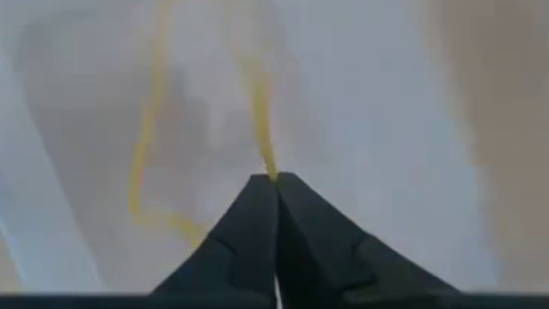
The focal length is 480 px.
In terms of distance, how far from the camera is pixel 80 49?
18.4cm

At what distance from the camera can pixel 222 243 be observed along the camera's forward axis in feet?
0.240

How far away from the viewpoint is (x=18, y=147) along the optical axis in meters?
0.185

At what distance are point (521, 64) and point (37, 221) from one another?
232mm

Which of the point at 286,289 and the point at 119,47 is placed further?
the point at 119,47

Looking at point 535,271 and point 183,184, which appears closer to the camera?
point 183,184

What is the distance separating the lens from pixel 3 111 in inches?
7.13

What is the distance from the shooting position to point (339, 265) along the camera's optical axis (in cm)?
6.9

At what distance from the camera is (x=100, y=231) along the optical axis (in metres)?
0.197

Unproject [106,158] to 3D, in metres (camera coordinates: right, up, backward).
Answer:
(-0.070, -0.002, -0.193)

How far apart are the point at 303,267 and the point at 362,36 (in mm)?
161

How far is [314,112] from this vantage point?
21.4cm

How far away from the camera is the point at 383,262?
7.1 cm

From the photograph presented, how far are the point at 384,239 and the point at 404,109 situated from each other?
6.1 cm

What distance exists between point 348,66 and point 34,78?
0.439ft

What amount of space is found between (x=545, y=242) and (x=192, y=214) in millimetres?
177

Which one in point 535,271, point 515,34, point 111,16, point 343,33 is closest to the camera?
point 111,16

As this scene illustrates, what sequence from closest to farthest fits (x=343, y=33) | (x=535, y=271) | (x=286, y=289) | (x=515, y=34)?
(x=286, y=289), (x=343, y=33), (x=515, y=34), (x=535, y=271)

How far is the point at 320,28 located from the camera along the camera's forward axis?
210 mm

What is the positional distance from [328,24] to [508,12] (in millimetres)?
89

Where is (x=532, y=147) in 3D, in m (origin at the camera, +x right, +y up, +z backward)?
(0.123, 0.004, -0.248)

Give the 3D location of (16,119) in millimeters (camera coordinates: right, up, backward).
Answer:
(-105, 14, -183)
